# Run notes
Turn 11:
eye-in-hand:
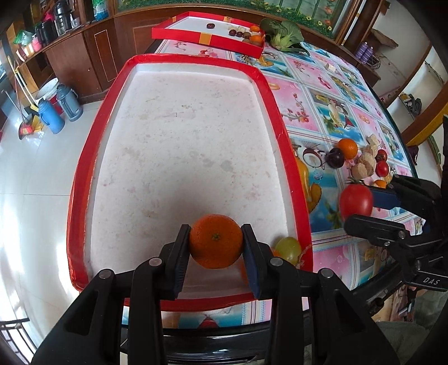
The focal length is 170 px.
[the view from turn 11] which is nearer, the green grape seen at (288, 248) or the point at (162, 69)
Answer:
The green grape seen at (288, 248)
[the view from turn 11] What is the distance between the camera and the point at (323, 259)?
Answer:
15.3 centimeters
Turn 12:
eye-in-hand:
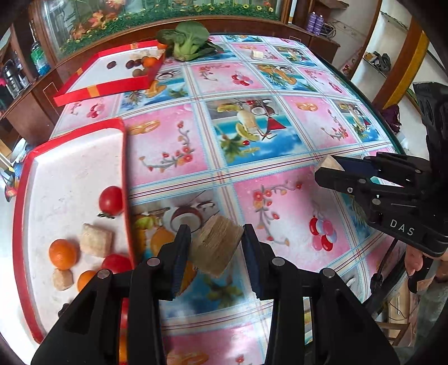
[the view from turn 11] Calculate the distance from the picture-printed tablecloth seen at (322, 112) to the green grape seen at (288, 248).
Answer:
25.9 centimeters
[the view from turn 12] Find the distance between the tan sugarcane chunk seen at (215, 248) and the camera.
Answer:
9.6 centimeters
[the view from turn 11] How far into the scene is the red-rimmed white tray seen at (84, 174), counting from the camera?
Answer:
12.1 centimeters
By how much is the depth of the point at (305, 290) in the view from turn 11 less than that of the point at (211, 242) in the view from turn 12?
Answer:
3.5 centimeters
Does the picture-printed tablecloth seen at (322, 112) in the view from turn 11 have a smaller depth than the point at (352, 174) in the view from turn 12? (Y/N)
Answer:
N
